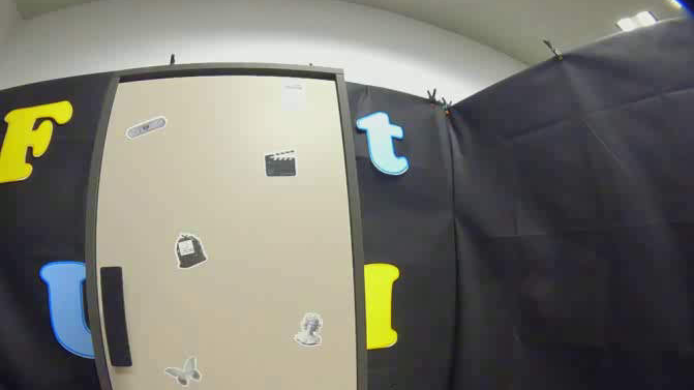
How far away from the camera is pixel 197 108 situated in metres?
0.443

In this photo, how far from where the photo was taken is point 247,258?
40.4 cm

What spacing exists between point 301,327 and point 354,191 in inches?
8.75

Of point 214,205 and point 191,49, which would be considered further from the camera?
point 191,49

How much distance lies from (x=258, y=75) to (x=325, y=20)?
111.8cm

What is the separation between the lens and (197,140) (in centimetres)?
42.9

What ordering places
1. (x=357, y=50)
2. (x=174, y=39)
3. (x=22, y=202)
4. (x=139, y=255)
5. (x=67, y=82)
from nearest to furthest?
1. (x=139, y=255)
2. (x=22, y=202)
3. (x=67, y=82)
4. (x=174, y=39)
5. (x=357, y=50)

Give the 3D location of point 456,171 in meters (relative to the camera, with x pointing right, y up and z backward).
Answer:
(0.413, 0.117, -1.244)

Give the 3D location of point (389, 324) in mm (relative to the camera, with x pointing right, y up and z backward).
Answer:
(146, -468, -1009)

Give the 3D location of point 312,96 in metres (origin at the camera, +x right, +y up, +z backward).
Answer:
(-0.048, 0.176, -0.504)

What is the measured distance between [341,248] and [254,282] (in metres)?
0.126

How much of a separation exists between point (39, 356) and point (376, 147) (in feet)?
4.143

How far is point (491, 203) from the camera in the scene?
3.600 feet

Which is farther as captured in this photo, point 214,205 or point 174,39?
point 174,39

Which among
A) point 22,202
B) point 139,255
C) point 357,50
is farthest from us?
point 357,50

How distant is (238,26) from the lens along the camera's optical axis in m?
1.179

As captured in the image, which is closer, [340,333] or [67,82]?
[340,333]

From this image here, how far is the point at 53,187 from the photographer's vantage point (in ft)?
2.243

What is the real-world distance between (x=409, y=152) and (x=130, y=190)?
0.989 m

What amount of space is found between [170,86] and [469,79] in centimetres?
149.3

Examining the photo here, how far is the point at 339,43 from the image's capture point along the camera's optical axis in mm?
1331

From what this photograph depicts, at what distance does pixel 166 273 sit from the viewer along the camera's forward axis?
0.365 m

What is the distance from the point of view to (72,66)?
84.1cm
